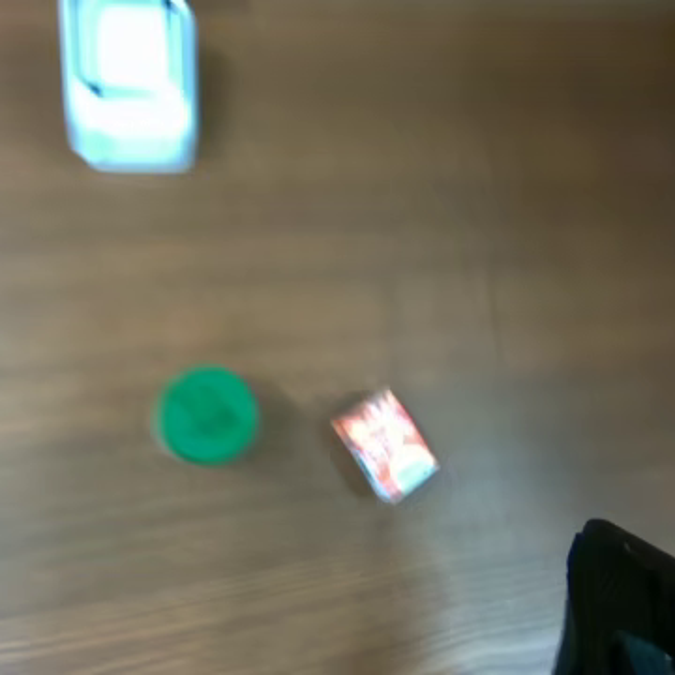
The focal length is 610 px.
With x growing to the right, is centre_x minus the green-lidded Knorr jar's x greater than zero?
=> yes
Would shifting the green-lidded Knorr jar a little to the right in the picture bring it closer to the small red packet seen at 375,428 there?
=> yes
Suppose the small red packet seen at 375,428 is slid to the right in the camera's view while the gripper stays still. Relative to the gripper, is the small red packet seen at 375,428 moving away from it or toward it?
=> away from it
